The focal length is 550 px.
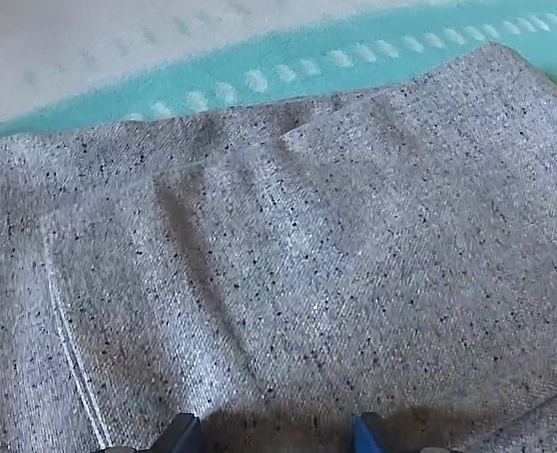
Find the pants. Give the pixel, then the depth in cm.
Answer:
(202, 261), 19.1 cm

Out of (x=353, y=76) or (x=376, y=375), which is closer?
(x=376, y=375)

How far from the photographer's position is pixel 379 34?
340mm

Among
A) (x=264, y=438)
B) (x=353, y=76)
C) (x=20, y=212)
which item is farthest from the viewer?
(x=353, y=76)

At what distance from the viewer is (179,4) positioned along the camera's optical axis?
0.37m

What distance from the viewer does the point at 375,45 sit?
332 mm

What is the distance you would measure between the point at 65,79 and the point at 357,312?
0.24 m

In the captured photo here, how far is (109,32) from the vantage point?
35.2 centimetres

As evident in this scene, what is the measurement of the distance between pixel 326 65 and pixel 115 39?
0.468 feet

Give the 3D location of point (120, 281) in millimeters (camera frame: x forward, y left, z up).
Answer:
(186, 54, -18)

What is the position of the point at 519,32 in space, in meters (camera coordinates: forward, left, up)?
(0.351, -0.168, 0.142)

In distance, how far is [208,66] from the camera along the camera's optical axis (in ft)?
1.05

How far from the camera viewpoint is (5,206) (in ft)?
0.71

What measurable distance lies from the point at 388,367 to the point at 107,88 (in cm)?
23.5

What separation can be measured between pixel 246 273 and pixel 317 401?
5.2 centimetres

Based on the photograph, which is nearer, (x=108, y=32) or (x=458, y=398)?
(x=458, y=398)

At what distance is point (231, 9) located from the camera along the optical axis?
36.2 centimetres

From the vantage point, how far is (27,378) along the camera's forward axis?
16.6 centimetres
